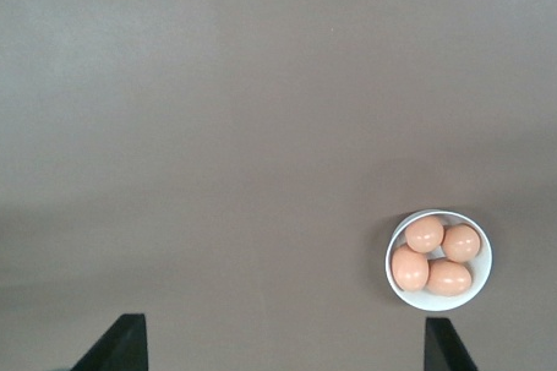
How far should the end effector advance along its axis to be level with the bowl @ 480,266? Measure in cm. Format: JSON Answer: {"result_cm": 35.3}
How far must the jaws travel forward to reach the level of the tan-orange egg @ 449,278? Measure in cm. Format: JSON Answer: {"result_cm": 32.6}
The bowl @ 480,266, relative to the gripper: left side or right side? Format: JSON Answer: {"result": "right"}
Test item: indicate whether the tan-orange egg @ 449,278 is located left or right of the gripper. Format: JSON Answer: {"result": "right"}
